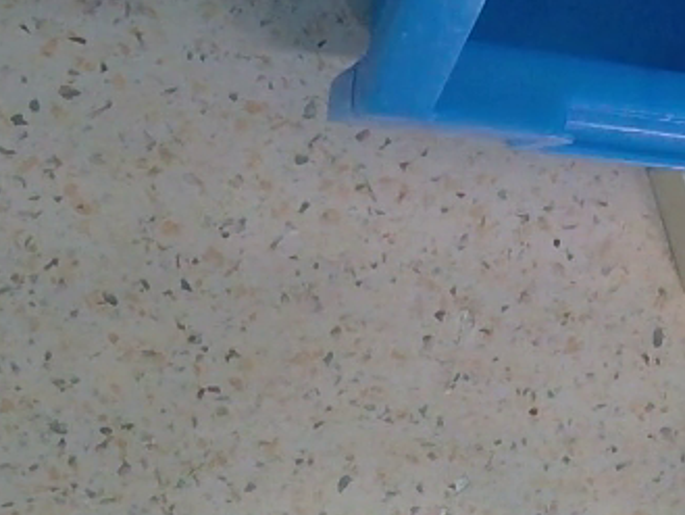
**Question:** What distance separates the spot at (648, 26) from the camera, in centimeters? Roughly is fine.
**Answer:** 21 cm

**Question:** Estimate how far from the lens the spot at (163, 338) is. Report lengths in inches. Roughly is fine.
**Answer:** 8 in

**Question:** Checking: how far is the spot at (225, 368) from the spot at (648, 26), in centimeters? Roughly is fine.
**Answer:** 14 cm

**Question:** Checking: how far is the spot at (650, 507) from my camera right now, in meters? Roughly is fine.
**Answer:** 0.22 m

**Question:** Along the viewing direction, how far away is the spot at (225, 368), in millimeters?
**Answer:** 196 mm

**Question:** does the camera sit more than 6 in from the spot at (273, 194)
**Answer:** yep

